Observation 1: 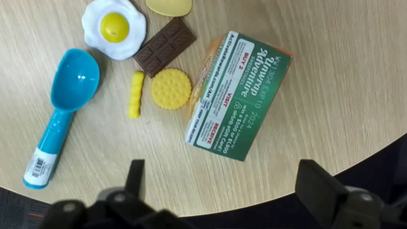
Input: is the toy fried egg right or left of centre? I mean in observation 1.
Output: left
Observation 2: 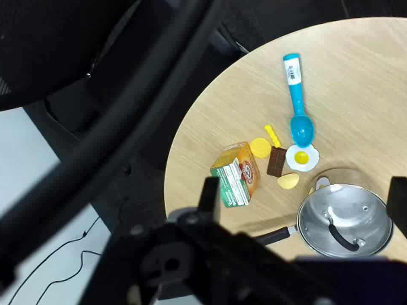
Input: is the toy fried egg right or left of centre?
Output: right
